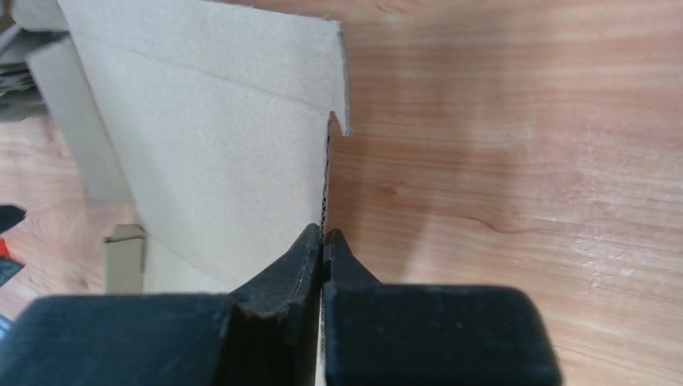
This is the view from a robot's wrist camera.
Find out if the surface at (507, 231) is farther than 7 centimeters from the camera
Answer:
Yes.
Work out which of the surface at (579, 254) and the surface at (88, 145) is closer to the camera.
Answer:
surface at (579, 254)
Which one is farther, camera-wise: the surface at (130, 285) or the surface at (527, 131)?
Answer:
surface at (130, 285)
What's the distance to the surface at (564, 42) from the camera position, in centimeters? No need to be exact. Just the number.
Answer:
14
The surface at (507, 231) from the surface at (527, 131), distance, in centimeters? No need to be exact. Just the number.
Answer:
5
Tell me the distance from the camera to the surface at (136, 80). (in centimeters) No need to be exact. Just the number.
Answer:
20
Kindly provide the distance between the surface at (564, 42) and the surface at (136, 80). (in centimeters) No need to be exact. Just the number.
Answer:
22
